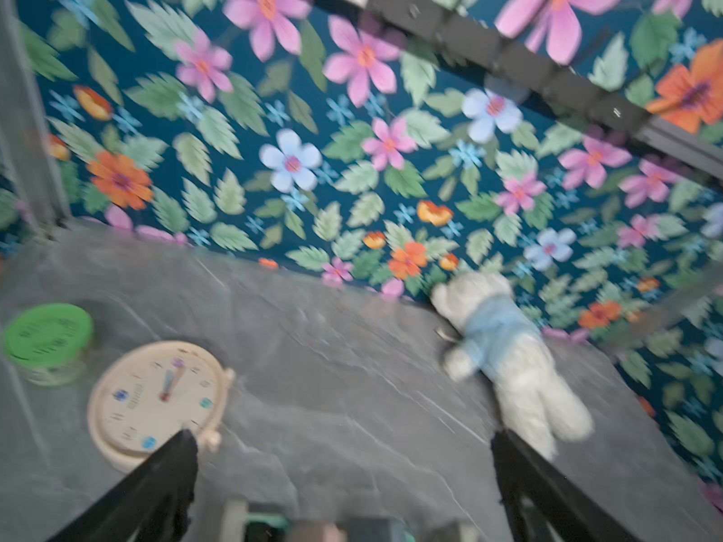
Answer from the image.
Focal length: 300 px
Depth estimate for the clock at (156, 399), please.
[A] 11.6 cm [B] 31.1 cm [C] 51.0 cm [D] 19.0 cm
[B]
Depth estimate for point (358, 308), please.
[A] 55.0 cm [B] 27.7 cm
[A]
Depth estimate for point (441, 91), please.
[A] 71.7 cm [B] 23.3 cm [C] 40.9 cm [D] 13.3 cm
[C]
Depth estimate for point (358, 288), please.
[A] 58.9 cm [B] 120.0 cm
[A]
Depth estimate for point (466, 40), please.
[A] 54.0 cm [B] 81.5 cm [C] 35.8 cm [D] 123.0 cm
[C]
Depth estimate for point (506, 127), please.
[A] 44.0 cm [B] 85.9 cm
[A]
